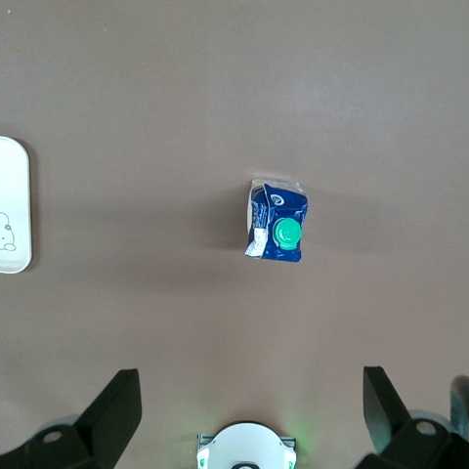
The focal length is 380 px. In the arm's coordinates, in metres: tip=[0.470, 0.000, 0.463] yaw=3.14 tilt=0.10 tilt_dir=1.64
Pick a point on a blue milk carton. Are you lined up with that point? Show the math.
Blue milk carton: at (277, 202)
Spot straight below the gripper: (262, 237)
Error right in the image: about 0.019 m
Error up in the image: about 0.036 m
Image right, in the arm's axes = (cos(yaw), sin(yaw)) = (cos(3.14), sin(3.14)) = (-1.000, 0.002)
Image up, in the arm's axes = (-sin(yaw), cos(yaw)) = (-0.002, -1.000)
Move = error right * image right + error up * image up = 0.019 * (-1.000, 0.002) + 0.036 * (-0.002, -1.000) = (-0.019, -0.036) m
Target = tip + move = (0.470, 0.000) + (-0.019, -0.036) = (0.451, -0.036) m
Length of the move = sqrt((-0.019)^2 + (-0.036)^2) = 0.041 m
Lined up (within 0.02 m)? 0.041 >= 0.02, so no
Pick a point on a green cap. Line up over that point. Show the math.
Green cap: at (286, 232)
Spot straight below the gripper: (262, 237)
Error right in the image: about 0.028 m
Error up in the image: about 0.005 m
Image right, in the arm's axes = (cos(yaw), sin(yaw)) = (cos(3.14), sin(3.14)) = (-1.000, 0.002)
Image up, in the arm's axes = (-sin(yaw), cos(yaw)) = (-0.002, -1.000)
Move = error right * image right + error up * image up = 0.028 * (-1.000, 0.002) + 0.005 * (-0.002, -1.000) = (-0.028, -0.005) m
Target = tip + move = (0.470, 0.000) + (-0.028, -0.005) = (0.442, -0.005) m
Length of the move = sqrt((-0.028)^2 + (-0.005)^2) = 0.028 m
Lined up already (within 0.02 m)? 0.028 >= 0.02, so no
